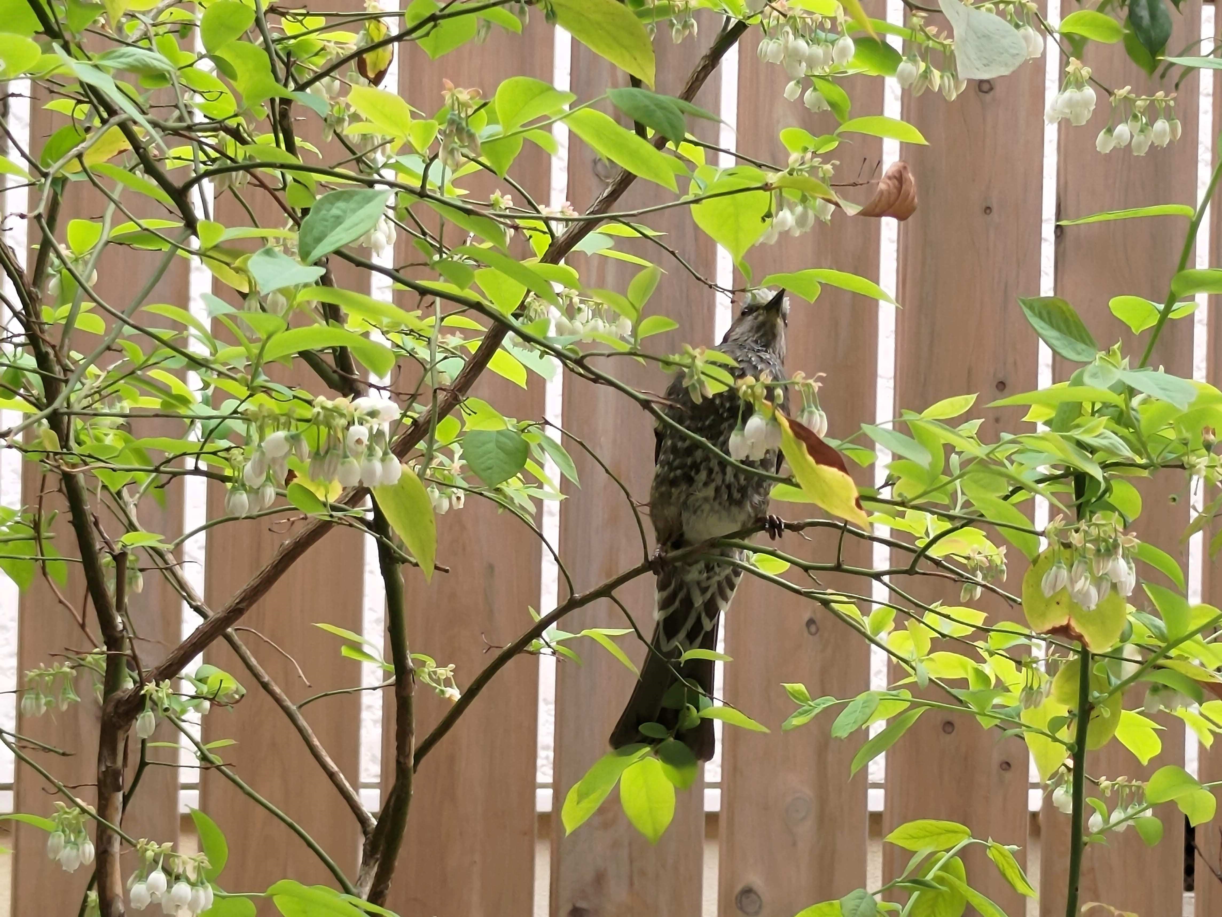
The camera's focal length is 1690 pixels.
Input: Estimate the camera's range to the green leaf at pixel <826, 276>. (Unit: meters)
Output: approx. 0.936 m
Input: How far does the cluster of white flowers at pixel <331, 456> lie from the point of view of this shot? (Unit: meters)
Output: approx. 0.830 m
Input: narrower than 0.06 m, the cluster of white flowers at pixel <331, 456>?
Output: yes
Input: What's the real length of the yellow leaf at pixel <821, 478>, longest dimension? (Unit: meters)
Output: approx. 0.075 m
